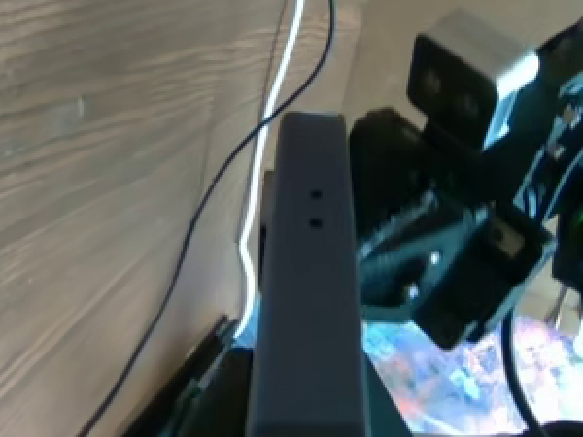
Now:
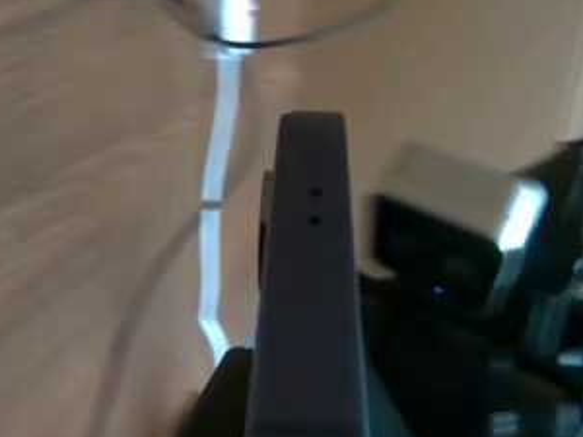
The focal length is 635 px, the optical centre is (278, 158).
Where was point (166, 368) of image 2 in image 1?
[200, 281]
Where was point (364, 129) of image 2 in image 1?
hidden
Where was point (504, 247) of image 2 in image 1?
moved
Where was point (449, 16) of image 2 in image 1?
out of view
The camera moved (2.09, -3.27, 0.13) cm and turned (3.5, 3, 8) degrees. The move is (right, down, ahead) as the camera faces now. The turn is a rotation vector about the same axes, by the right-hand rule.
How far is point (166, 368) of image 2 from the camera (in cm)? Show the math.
Same point in image 1: (200, 281)
Lens distortion: small
With the camera's turn undone = (200, 281) rotated by (-3.5, -3, -8) degrees = (186, 335)
Shift in y = 335 - 368 = -33 px
Pixels from centre = 335 - 158 = 177 px
Depth = (focal length · move down - pixels from centre · move ahead) / shift = (635 · (-3.27) - 177 · 0.13) / (-33) = (-2076.45 - 23.01) / (-33) = -2099.46 / (-33) = 63.6 cm
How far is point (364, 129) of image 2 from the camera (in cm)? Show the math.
Same point in image 1: hidden, so can't triangulate
Estimated depth ≈ 104.2 cm
